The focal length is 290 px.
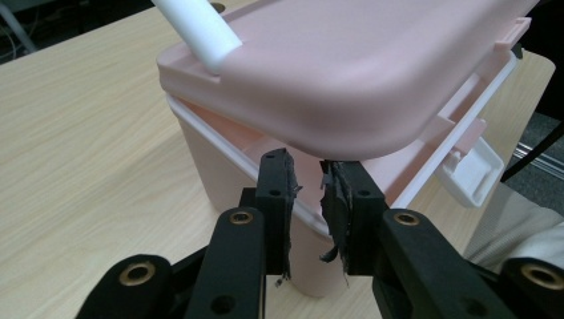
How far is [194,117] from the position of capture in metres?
0.169

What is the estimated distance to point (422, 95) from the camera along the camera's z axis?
0.110m

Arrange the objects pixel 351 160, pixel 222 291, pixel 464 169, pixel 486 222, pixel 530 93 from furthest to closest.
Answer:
pixel 530 93 > pixel 486 222 > pixel 464 169 > pixel 351 160 > pixel 222 291

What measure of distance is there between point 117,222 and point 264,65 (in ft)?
0.753

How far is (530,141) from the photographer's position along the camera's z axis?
1.193m

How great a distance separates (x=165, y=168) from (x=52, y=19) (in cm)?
192.3

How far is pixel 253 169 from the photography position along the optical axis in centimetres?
13.5

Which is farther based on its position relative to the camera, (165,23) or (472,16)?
(165,23)

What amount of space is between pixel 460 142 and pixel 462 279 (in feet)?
0.443

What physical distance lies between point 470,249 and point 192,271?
0.351 meters

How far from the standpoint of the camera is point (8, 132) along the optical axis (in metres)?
0.331

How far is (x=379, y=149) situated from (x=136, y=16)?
0.563m

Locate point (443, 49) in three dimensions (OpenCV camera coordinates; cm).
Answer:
(6.6, -4.5, 11.6)

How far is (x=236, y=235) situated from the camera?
0.064 meters

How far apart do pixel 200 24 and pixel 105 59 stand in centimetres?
37.7

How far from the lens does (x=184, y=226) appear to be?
26.3 cm

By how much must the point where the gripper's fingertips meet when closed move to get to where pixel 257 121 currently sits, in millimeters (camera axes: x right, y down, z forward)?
(-19, -23, 3)

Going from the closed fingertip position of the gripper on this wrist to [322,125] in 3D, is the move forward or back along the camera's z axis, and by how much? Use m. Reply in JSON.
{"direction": "back", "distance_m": 0.027}

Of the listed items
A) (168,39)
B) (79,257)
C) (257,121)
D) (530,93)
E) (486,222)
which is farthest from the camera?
(168,39)

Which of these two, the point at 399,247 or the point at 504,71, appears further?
the point at 504,71

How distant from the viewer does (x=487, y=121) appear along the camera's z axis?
0.358 meters

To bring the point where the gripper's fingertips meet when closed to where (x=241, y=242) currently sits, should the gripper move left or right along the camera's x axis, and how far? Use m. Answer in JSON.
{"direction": "left", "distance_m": 0.018}

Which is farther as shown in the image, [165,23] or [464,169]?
[165,23]

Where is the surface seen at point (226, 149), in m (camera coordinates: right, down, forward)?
(-0.028, -0.005, 0.149)

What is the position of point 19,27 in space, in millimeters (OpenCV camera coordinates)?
(-1160, -586, 1270)

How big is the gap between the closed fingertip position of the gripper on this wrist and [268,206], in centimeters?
3.9

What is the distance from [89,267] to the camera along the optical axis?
239mm
